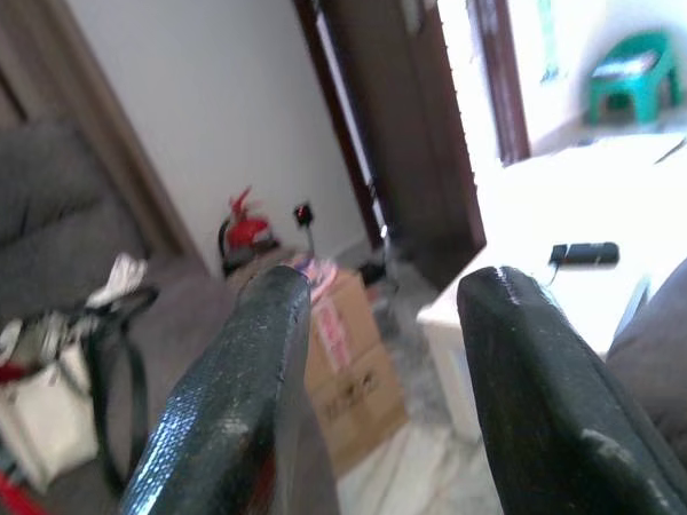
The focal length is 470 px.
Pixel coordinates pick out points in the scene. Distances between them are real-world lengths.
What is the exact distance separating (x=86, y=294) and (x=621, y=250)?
1067 millimetres

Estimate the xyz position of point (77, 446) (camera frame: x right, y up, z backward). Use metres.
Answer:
(-0.394, -0.281, -0.691)

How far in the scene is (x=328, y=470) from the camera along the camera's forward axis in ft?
2.554

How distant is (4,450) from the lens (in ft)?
2.384

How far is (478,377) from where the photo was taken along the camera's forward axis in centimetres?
9.1

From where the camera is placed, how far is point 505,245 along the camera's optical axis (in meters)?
1.029

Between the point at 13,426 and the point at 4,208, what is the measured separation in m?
0.502

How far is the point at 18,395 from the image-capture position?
2.115 feet

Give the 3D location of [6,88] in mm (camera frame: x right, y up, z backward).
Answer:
(-821, 412, -1145)

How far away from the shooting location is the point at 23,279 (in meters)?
0.930

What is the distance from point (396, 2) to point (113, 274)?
2.775 ft

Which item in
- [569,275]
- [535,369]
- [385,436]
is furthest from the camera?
[385,436]

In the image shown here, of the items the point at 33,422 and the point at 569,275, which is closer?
the point at 33,422

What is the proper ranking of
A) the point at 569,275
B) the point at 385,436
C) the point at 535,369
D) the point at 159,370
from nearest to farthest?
the point at 535,369 < the point at 159,370 < the point at 569,275 < the point at 385,436

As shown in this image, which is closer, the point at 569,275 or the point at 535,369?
the point at 535,369

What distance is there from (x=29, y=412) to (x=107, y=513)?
17.9cm

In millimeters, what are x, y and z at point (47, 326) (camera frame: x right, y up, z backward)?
(-505, -118, -798)

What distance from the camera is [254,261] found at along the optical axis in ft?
3.773

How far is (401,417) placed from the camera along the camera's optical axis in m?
1.111

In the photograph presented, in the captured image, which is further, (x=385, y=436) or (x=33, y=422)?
(x=385, y=436)

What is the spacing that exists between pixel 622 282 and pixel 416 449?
569mm

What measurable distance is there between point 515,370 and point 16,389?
0.762 metres

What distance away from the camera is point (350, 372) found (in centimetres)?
101.2
